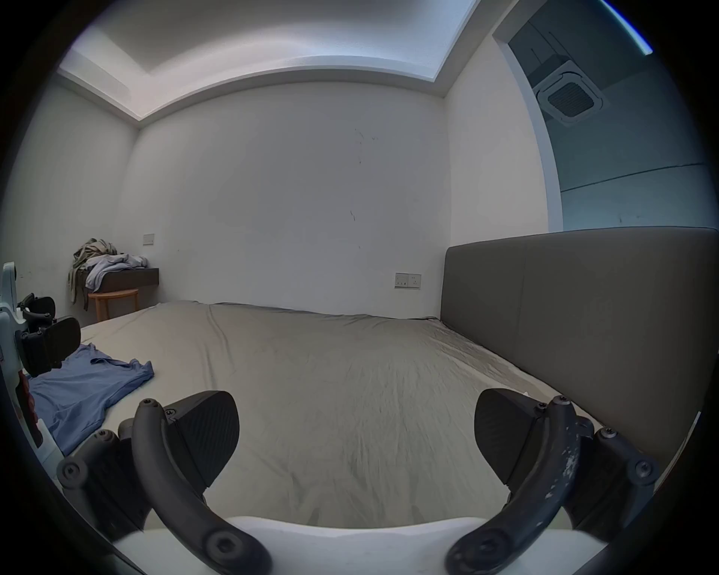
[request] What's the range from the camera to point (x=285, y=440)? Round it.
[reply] 0.3 m
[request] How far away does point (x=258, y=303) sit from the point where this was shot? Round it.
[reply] 1.3 m
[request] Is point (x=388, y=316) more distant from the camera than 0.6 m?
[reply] yes
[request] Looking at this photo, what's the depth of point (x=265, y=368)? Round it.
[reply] 0.6 m
